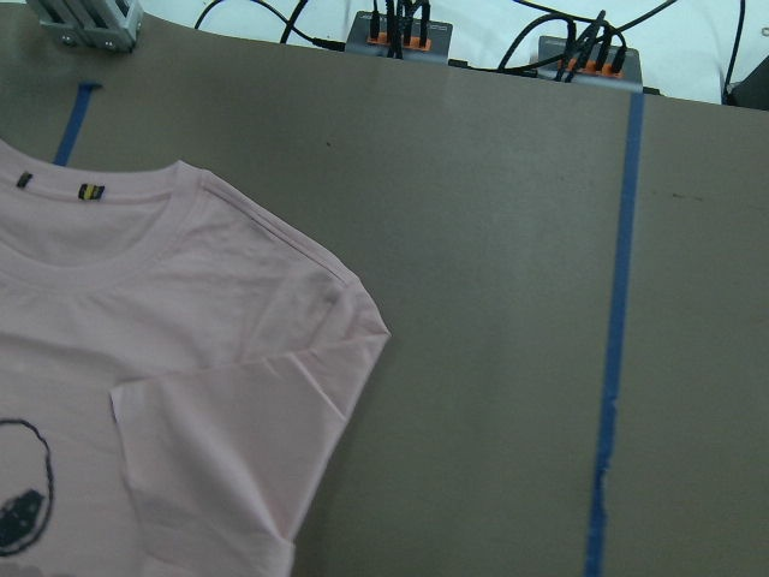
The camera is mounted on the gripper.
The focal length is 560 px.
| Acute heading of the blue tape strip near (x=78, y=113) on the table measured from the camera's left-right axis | 76 degrees |
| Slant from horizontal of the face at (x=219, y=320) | 1 degree |
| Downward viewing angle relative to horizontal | 76 degrees |
